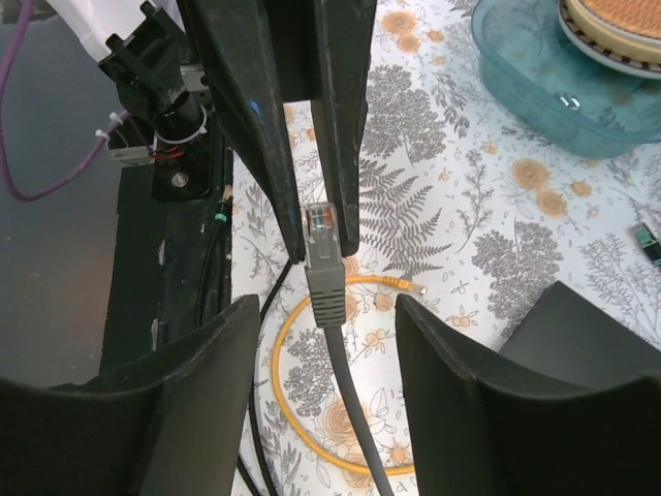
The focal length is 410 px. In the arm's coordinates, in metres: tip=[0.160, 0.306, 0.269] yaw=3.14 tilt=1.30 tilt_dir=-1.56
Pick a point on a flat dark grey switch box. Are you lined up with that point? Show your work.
Flat dark grey switch box: pixel (578, 336)
Spot straight below the gripper: (327, 304)
Error right in the image: about 0.207 m
Error up in the image: about 0.035 m (measured parallel to the ground, though from here the point appears below the landing spot)
Image right, in the arm's axes = (cos(yaw), sin(yaw)) = (cos(3.14), sin(3.14)) = (-1.000, 0.002)
Image up, in the arm's axes = (-sin(yaw), cos(yaw)) = (-0.002, -1.000)
Move = error right * image right + error up * image up = 0.207 * (-1.000, 0.002) + 0.035 * (-0.002, -1.000) = (-0.207, -0.035) m
New position = tip + move = (0.160, 0.306) + (-0.207, -0.035) = (-0.047, 0.271) m
Distance to move = sqrt((-0.207)^2 + (-0.035)^2) = 0.210 m
Lined up (within 0.02 m)? 0.210 >= 0.02, so no
